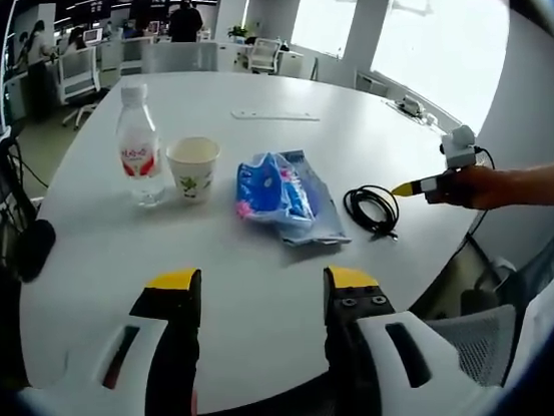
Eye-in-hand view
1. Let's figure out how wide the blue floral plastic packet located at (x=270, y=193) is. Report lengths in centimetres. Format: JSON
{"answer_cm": 10.9}
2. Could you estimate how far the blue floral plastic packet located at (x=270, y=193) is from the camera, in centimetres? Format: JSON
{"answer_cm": 30.8}
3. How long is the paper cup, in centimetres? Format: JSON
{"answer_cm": 9.3}
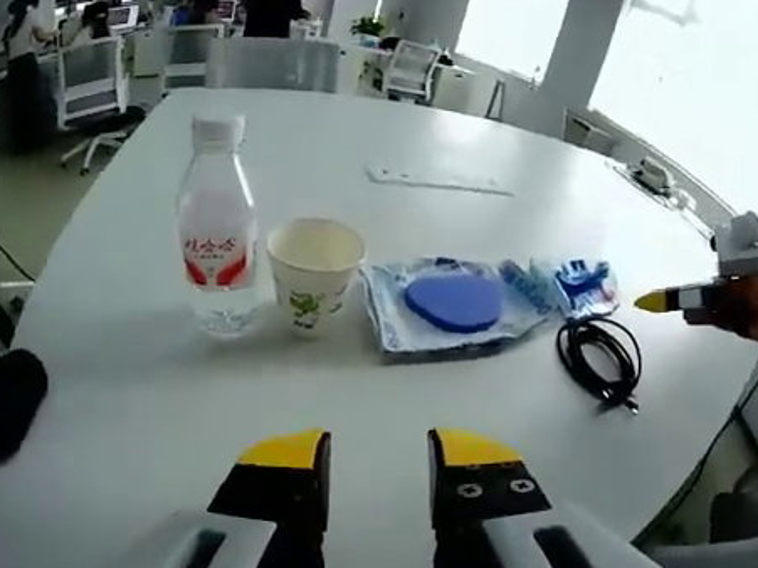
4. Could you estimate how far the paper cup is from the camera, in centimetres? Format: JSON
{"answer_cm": 29.0}
